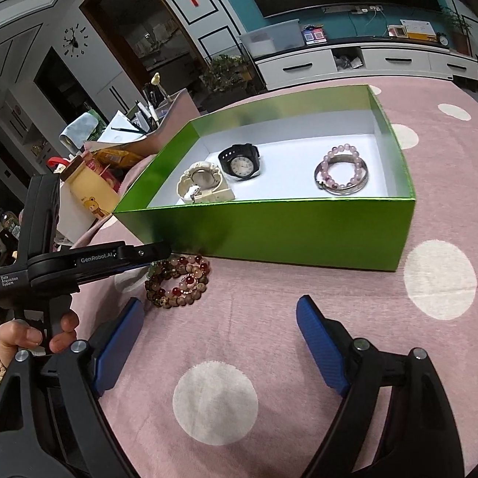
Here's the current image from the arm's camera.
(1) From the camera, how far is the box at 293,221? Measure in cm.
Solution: 13.6 cm
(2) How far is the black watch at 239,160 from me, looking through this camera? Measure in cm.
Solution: 26.3 cm
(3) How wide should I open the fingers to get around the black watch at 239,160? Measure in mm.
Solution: 49 mm
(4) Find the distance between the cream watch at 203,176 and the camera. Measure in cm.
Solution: 28.5 cm
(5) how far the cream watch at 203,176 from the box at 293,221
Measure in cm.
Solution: 17.8 cm
